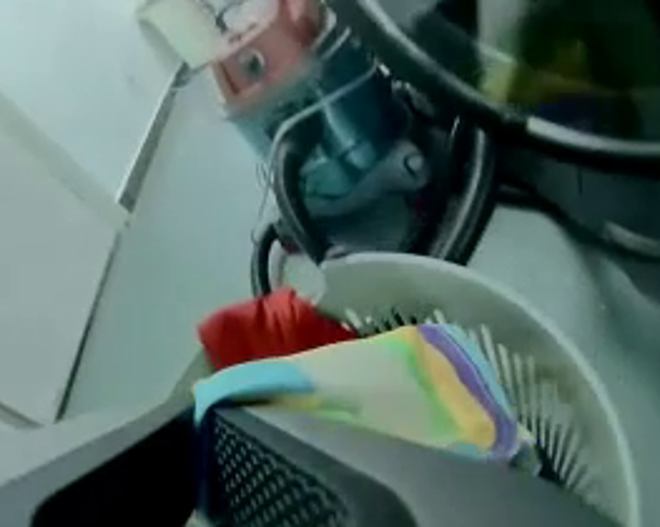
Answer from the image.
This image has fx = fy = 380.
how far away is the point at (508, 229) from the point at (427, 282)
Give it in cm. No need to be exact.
39 centimeters

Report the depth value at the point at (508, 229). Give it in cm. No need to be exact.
61 centimeters

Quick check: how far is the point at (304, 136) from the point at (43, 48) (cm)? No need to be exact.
177 centimeters

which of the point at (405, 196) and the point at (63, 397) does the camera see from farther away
the point at (63, 397)

